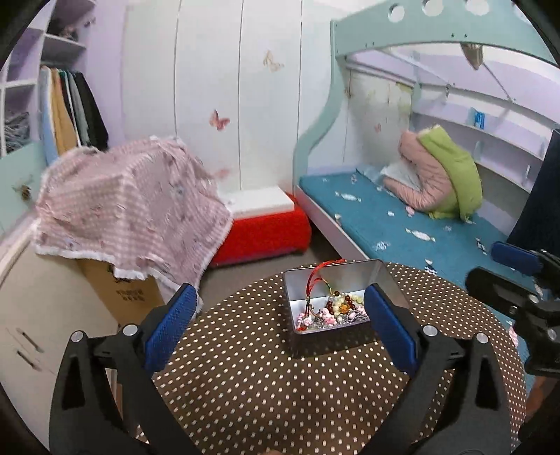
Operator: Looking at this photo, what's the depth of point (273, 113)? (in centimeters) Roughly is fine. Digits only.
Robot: 125
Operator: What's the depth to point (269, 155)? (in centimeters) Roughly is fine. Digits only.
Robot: 139
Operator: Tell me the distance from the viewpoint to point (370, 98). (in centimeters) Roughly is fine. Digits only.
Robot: 134
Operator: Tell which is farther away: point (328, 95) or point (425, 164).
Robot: point (328, 95)
